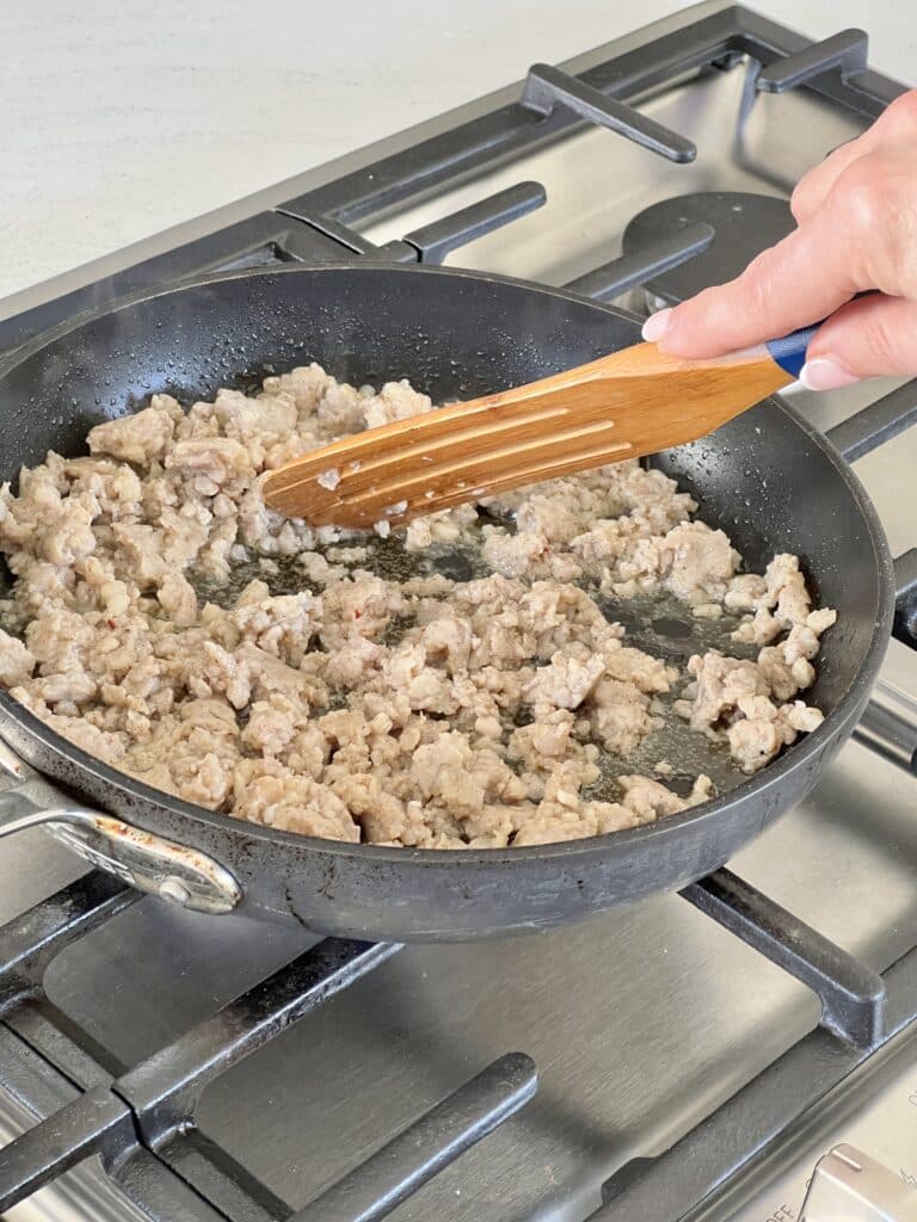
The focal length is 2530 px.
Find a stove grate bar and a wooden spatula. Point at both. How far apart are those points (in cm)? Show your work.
Stove grate bar: at (239, 1034), depth ≈ 68.2 cm
Wooden spatula: at (530, 436), depth ≈ 80.0 cm
Difference in the image plane ≈ 18.9 cm
Depth difference = 80.0 − 68.2 = 11.8 cm
Distance = √(difference in the image plane² + depth difference²) = √(18.9² + 11.8²) = 22.3 cm
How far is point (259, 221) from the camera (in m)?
0.953
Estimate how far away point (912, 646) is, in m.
0.815
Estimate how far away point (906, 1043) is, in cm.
71.0
